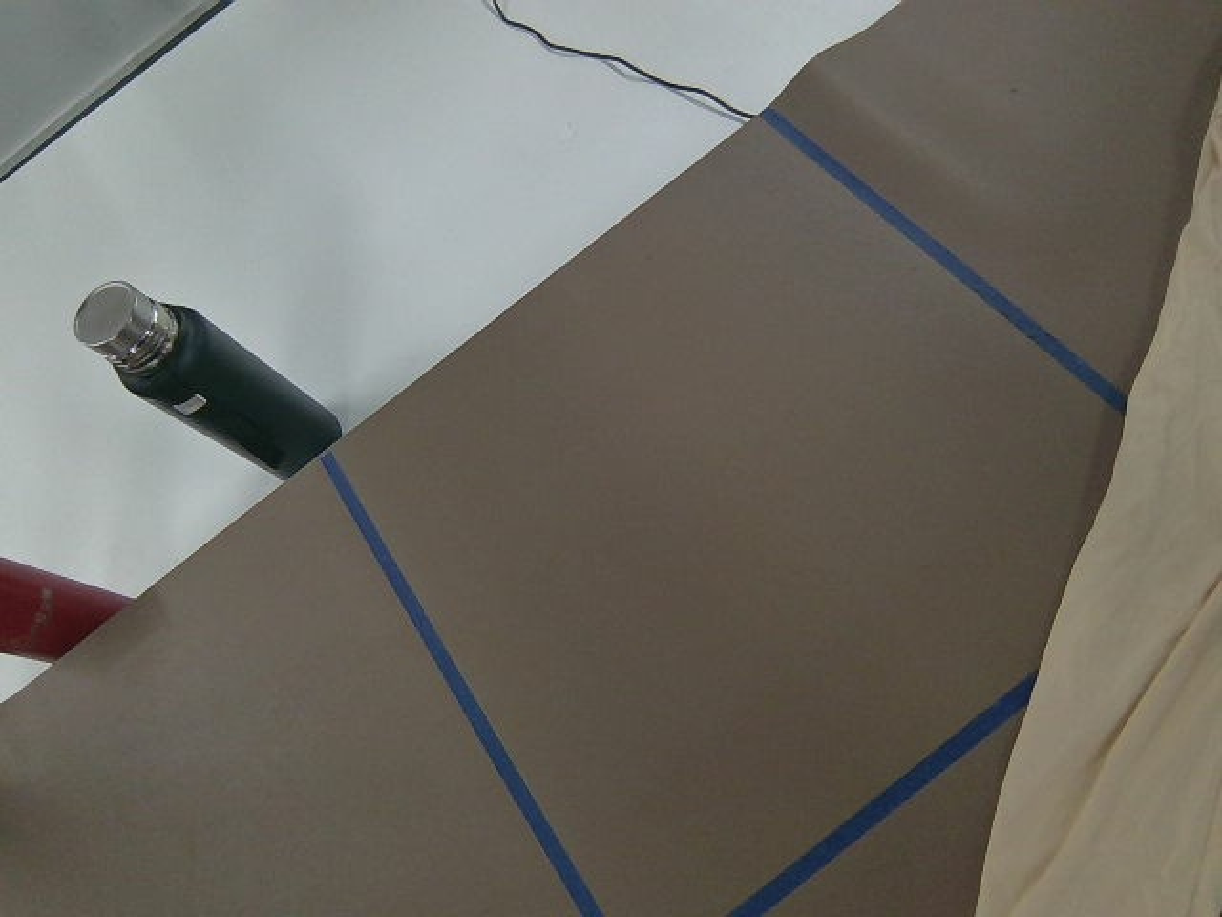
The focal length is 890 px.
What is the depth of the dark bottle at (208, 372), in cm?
62.1
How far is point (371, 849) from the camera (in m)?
0.52
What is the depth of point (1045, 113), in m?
0.58
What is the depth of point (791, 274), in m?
0.59
